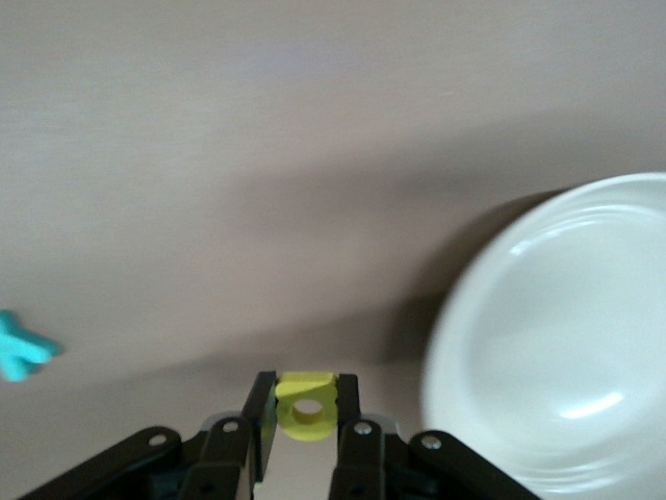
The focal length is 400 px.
What depth would a depth sensor at the camera report for pixel 436,85, in cm? No need to be exact. Reply in plain English.
Answer: Depth: 19 cm.
Say which is nearer to the lens: the beige plate located at 562,344 or pixel 362,453. Reply in plain English.
Answer: Pixel 362,453, by the look of it.
Which sits further from the lens, pixel 230,242 or pixel 128,463? Reply in plain English.
Answer: Looks like pixel 230,242.
From where this photo was taken, how far away is pixel 493,182, in cm? No need to be exact. Reply in plain English.
Answer: Approximately 20 cm.
How far is pixel 497,302 from where the picture was taken, in cm? No need to be exact. Reply in plain English.
Answer: 21 cm.
What's the range from the camera to pixel 393,224, in cm? No need to be exact. Reply in plain English.
Answer: 20 cm or so.
Not the pixel distance, the real one: how far is the beige plate located at 562,344 from pixel 230,242, in cm? No need to be exact. Reply in plain English.
Answer: Approximately 18 cm.
What distance is there between pixel 393,224 and pixel 497,302, in cm? No need to be exact. Reply in plain English.
Answer: I get 7 cm.
